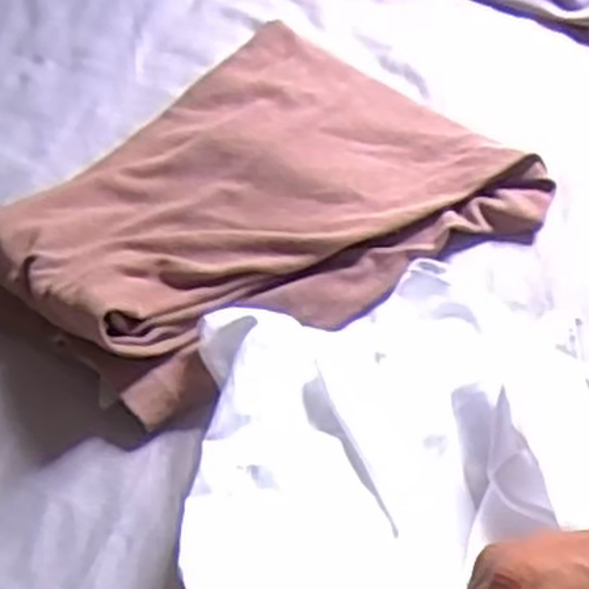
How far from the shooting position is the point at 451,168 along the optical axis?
0.662 meters

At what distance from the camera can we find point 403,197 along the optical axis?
0.648 metres

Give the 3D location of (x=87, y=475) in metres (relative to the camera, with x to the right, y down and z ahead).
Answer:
(-0.122, 0.108, 0.565)

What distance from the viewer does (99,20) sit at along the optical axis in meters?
0.813

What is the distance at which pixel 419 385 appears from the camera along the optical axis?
1.822 ft

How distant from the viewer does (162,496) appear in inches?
21.43

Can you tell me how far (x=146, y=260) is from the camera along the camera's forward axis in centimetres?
59.6

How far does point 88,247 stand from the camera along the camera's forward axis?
62.3 centimetres

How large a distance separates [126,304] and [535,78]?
391 millimetres

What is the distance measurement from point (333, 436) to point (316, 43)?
359 millimetres

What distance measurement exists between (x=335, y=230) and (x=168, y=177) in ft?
0.411

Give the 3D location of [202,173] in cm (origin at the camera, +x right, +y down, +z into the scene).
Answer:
(-6.0, -7.8, 66.6)

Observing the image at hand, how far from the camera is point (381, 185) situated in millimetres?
660

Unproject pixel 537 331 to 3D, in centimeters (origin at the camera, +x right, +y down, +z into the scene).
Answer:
(14.6, 2.2, 56.8)

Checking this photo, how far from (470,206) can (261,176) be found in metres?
0.140

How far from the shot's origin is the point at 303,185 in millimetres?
654
